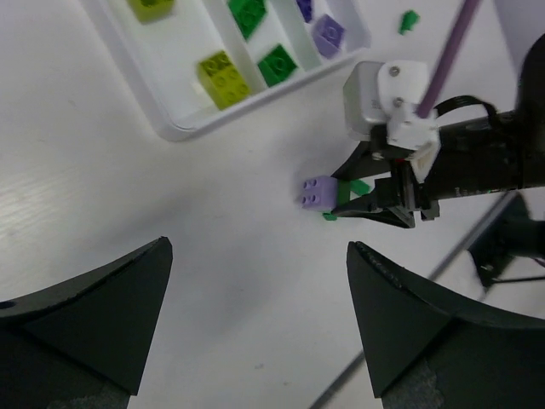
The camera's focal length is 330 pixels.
Q: tcp to the lilac lego seen at (305, 13) along the approach axis, how far
A: 0.329 m
Q: If the end effector travels 0.1 m straight along where it's pointed, does it stop short of the lilac brick seen at (328, 33)?
A: yes
Q: In order to align with the lilac brick seen at (328, 33), should the arm translate left or right?
A: right
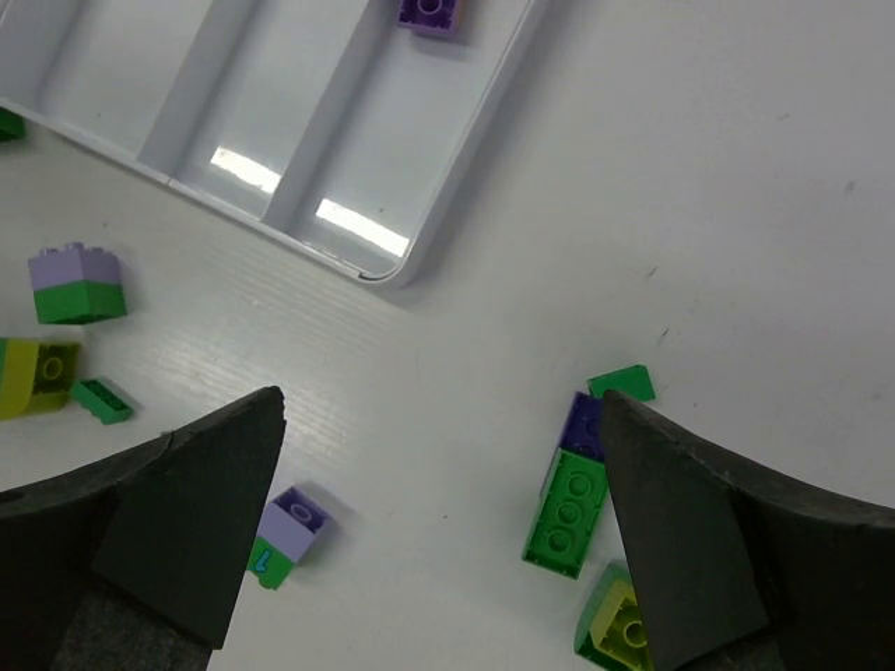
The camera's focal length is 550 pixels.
Q: tcp to the green brick seen at (564, 524) along the approach axis, how far
A: 0.028 m
Q: If the end effector travels 0.32 m straight along where it's pointed, does it stop short of the tray seen at (318, 122)?
A: no
Q: In order to align with the tray seen at (318, 122), should the arm translate left or right?
A: left
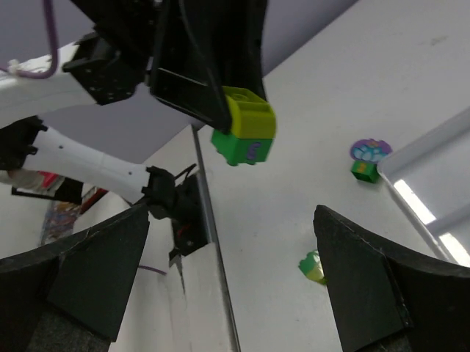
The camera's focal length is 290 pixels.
Q: tcp to the white tray seen at (427, 175) along the approach axis, how far
A: 0.174 m
Q: If the end effector travels 0.04 m straight along where it's pointed, does it stop short of the green-and-yellow lego seen at (248, 141)?
A: yes
Q: In order to align with the green-and-yellow lego seen at (248, 141), should the arm translate left or right?
A: right
